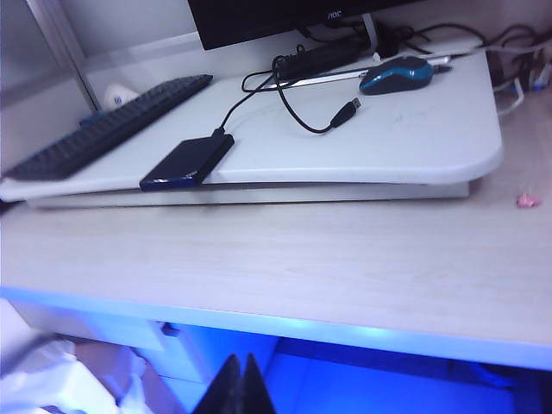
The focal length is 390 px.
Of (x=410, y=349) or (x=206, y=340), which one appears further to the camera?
(x=206, y=340)

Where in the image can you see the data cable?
[235,108]

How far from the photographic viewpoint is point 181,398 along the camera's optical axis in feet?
2.940

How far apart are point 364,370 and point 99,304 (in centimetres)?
85.0

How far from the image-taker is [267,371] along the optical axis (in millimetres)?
1131

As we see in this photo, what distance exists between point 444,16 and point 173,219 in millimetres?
572

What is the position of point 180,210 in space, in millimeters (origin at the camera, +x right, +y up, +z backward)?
(-136, -7, -530)

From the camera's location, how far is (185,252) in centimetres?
44.6

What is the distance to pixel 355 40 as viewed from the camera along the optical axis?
0.727 m

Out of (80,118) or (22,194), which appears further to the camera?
(80,118)

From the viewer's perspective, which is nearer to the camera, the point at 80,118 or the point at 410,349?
the point at 410,349

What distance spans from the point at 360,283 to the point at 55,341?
0.718 meters

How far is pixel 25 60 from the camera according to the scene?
946 millimetres

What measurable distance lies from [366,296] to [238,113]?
0.414 meters

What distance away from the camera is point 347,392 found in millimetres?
1038

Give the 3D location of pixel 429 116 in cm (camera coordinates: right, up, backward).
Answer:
(16.5, 9.8, -43.6)

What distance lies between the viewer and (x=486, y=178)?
41.2cm

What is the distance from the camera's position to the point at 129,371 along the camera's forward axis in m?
0.805
